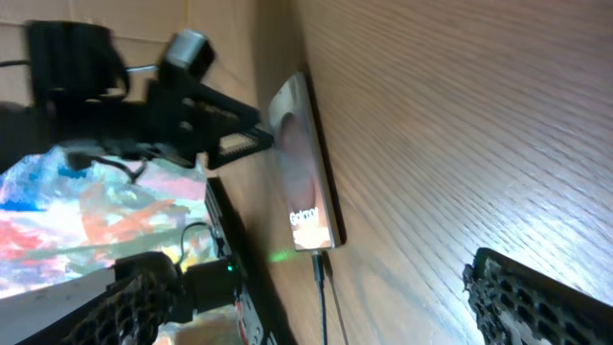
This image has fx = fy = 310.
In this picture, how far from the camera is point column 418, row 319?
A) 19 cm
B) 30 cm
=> A)
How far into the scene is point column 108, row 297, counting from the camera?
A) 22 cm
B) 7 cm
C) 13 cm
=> B)
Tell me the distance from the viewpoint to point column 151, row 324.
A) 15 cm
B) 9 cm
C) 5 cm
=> B)
